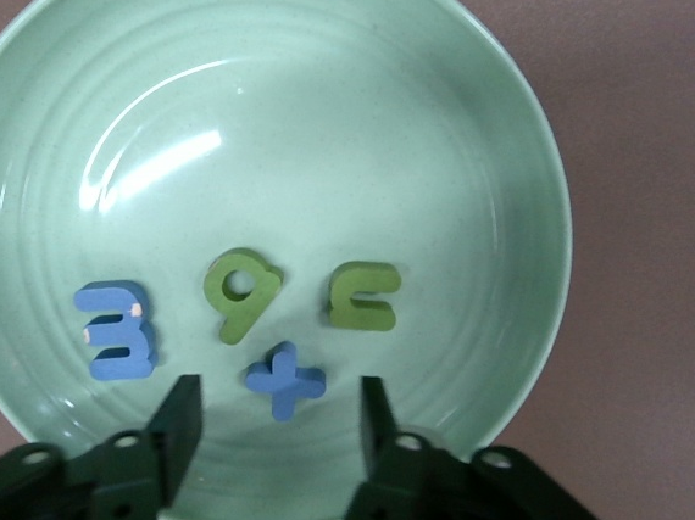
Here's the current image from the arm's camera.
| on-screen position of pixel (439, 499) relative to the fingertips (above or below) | below |
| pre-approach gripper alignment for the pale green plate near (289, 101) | 0.004m to the right, 0.108m up |
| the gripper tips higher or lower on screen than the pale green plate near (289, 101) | lower |
